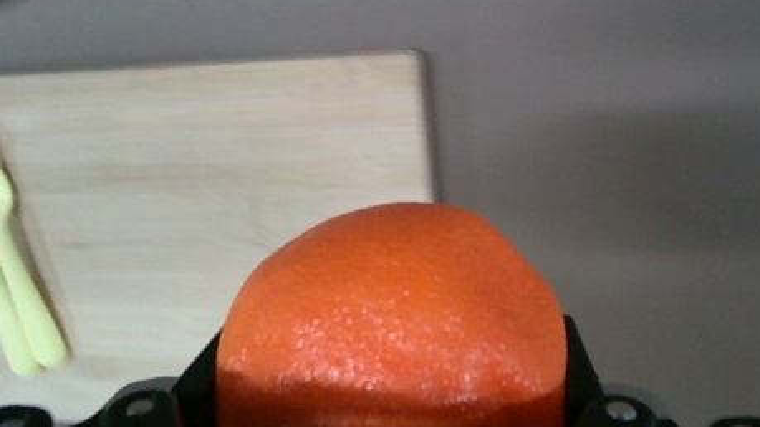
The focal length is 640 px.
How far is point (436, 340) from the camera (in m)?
0.12
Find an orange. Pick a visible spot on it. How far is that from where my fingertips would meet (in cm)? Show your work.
Where the fingertips would meet: pixel (402, 362), depth ≈ 16.4 cm
Orange: pixel (391, 356), depth ≈ 11.3 cm
Ahead = object depth − fingertip depth = 11.3 − 16.4 = -5.1 cm
Right of the fingertips ≈ 0.1 cm
Down from the fingertips ≈ -2.0 cm
Straight-line distance = √(ahead² + right² + down²) = √((-5.1)² + 0.1² + (-2.0)²) = 5.5 cm
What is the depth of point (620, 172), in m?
0.34
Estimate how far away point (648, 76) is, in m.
0.33
